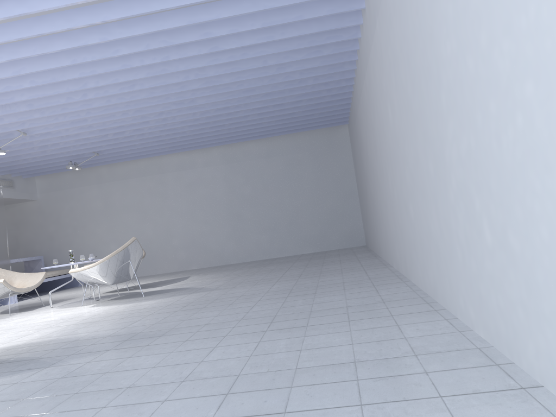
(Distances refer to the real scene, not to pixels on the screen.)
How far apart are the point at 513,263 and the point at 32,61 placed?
4724mm

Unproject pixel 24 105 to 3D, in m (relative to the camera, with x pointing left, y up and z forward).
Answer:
(3.07, 1.25, 5.83)

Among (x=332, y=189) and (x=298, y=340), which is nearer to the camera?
(x=298, y=340)

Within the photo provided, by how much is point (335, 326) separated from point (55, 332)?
8.67 feet

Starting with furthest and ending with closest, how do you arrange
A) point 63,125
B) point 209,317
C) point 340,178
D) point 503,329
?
1. point 340,178
2. point 63,125
3. point 209,317
4. point 503,329

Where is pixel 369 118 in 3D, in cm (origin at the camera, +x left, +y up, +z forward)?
(-103, 102, 544)

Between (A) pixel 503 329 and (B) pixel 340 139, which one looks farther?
(B) pixel 340 139

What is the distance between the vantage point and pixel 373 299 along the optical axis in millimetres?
3443

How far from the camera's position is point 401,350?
2.08 m

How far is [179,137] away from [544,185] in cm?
809

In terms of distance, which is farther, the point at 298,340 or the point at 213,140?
the point at 213,140

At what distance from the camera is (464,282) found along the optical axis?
2270 millimetres

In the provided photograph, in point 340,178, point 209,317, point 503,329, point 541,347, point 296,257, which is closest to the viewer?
point 541,347

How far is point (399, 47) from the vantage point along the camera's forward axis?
119 inches

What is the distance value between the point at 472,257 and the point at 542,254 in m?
0.74

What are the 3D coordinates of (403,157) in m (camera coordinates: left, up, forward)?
(-0.91, 0.37, 3.51)

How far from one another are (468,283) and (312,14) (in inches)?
122

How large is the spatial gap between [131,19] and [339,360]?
3.52 meters

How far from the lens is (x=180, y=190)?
1038 centimetres

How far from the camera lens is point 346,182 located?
9.96 m

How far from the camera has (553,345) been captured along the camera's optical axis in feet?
4.50

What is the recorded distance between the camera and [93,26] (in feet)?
14.0

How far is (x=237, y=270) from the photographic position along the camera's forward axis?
318 inches
